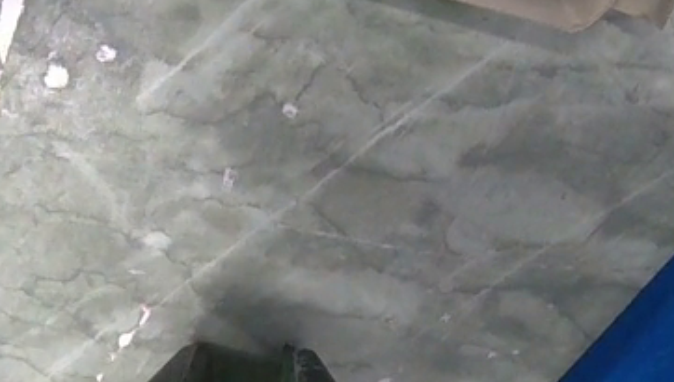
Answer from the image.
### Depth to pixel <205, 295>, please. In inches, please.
5.6 inches.

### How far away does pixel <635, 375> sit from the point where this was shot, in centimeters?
14.6 centimeters.

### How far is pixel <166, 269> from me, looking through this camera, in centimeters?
13.9 centimeters.

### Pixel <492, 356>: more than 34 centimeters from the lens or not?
Nope.

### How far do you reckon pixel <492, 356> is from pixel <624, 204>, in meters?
0.037 meters.

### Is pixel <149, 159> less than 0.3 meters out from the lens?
Yep.

